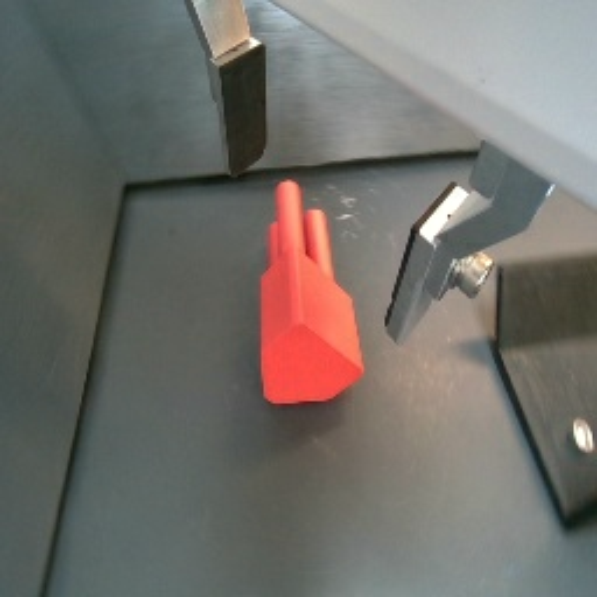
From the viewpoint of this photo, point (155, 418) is two hundred nine millimetres away.
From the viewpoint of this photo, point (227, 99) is one hundred forty-eight millimetres away.
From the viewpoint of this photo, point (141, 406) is two hundred twelve millimetres away.
